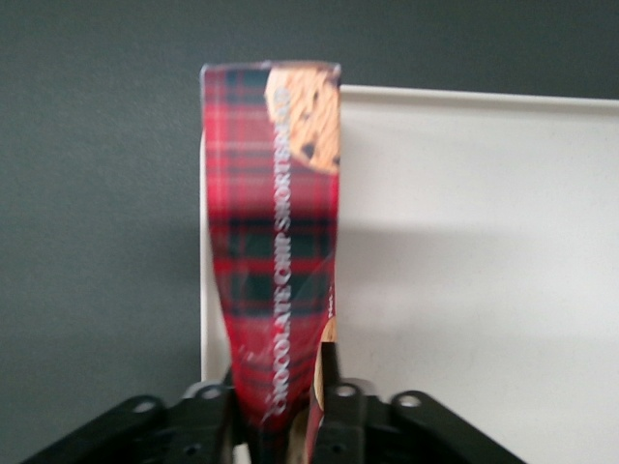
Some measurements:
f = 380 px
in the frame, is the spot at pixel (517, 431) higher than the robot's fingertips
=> no
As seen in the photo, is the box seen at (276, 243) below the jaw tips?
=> no
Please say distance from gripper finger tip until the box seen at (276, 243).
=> about 0.079 m
